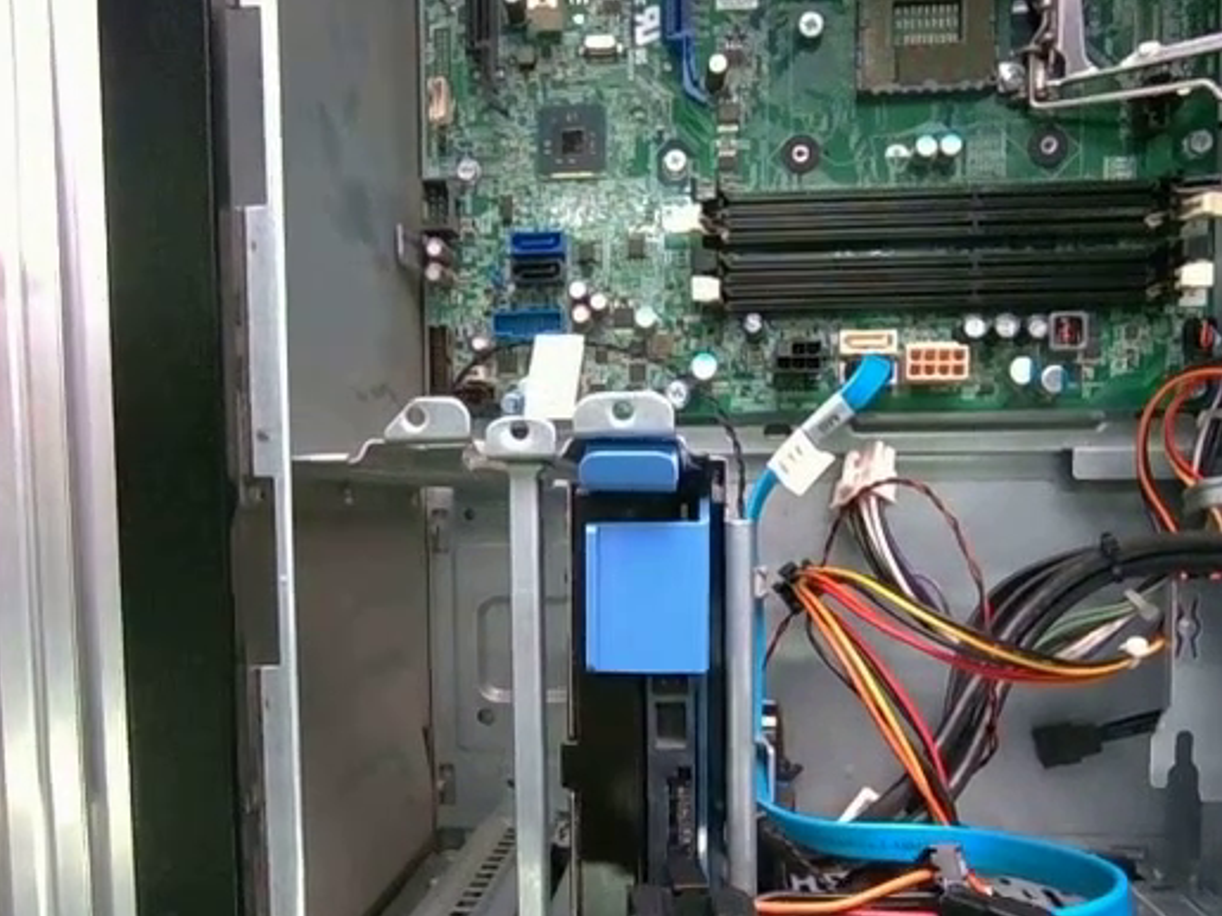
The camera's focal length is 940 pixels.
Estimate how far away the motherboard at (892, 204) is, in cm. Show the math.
True span ≈ 23.6 cm
Edge pixels: (425, 204), (1216, 204)
Span in the image = 1216 - 425 = 791 px
Depth = focal length * true span / span in the image = 940 * 23.6 / 791 = 28.0 cm
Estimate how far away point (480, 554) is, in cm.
32.3
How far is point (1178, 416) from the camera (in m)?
0.285
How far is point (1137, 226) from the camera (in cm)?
27.9
